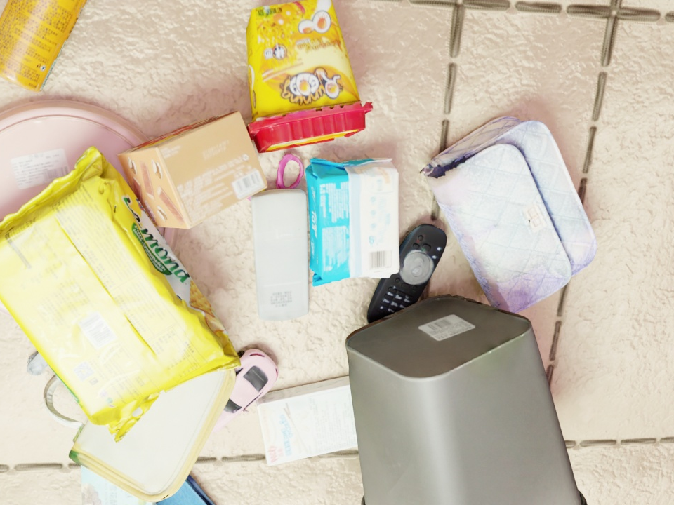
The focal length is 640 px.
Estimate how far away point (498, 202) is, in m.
0.66
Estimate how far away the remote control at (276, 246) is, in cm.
69.5
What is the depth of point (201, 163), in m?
0.57
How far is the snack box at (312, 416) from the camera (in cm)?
76.3
